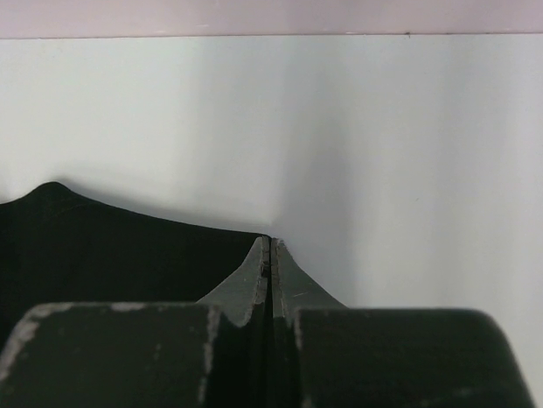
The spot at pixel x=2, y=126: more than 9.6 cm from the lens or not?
Yes
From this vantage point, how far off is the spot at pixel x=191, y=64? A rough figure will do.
Around 19 cm
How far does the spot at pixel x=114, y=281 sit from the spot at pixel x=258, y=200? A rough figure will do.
Around 9 cm
